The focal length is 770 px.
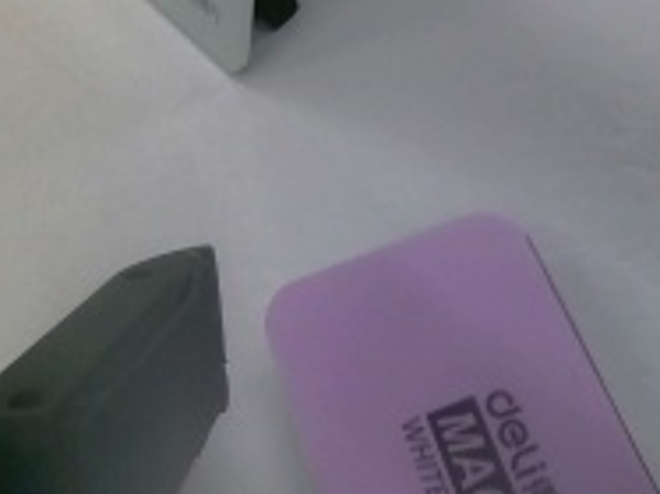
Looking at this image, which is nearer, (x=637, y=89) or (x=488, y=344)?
(x=488, y=344)

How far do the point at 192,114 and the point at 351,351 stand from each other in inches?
3.57

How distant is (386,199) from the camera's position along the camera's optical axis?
0.178 m

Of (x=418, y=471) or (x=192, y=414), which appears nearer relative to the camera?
(x=192, y=414)

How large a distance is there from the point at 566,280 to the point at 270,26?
4.12 inches

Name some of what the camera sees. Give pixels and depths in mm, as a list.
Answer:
- eraser [488, 411]: 125 mm

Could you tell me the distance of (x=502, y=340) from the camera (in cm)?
12.9

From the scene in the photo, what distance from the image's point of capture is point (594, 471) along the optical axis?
0.384 ft

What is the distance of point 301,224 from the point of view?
0.179 meters

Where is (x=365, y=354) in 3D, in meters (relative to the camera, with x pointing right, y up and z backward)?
(0.006, -0.018, -0.133)

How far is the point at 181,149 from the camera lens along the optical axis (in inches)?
7.63

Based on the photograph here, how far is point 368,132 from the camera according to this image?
18.8 centimetres

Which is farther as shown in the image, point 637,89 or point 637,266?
point 637,89

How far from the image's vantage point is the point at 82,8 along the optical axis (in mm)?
221

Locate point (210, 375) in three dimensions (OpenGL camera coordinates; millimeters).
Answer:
(-15, -16, -100)

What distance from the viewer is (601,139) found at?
6.94 inches

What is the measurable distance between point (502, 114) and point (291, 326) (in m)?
0.081

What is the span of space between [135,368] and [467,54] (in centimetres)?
14.1
